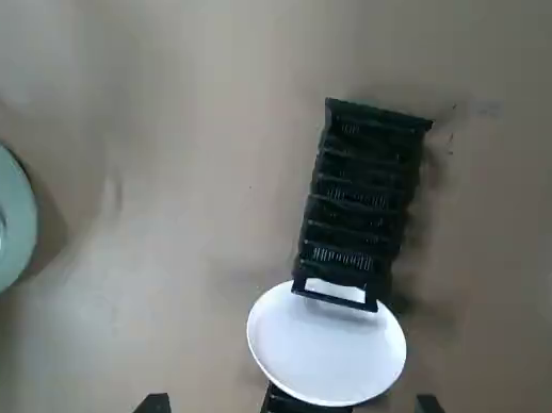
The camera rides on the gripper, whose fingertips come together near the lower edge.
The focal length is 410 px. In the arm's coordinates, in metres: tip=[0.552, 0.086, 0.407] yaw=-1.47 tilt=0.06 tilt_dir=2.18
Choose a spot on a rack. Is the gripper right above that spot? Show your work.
Rack: pixel (364, 200)
Spot straight below the gripper: (327, 256)
Error right in the image ≈ 0.045 m
Error up in the image ≈ 0.068 m
Image right, in the arm's axes = (cos(yaw), sin(yaw)) = (cos(-1.47), sin(-1.47)) = (0.101, -0.995)
Image up, in the arm's axes = (-sin(yaw), cos(yaw)) = (0.995, 0.101)
Move = error right * image right + error up * image up = 0.045 * (0.101, -0.995) + 0.068 * (0.995, 0.101) = (0.072, -0.038) m
Goal = tip + move = (0.552, 0.086) + (0.072, -0.038) = (0.624, 0.048) m
Length of the move = sqrt(0.072^2 + (-0.038)^2) = 0.081 m
Lined up (within 0.02 m)? 0.081 >= 0.02, so no
